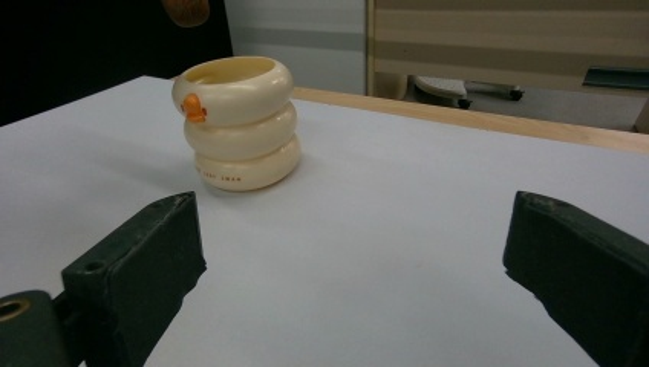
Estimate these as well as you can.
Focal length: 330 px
What's the minimum gripper opening that fits around the cup near x=238, y=124? 95 millimeters
Quick one: depth of the cup near x=238, y=124? 264 millimeters
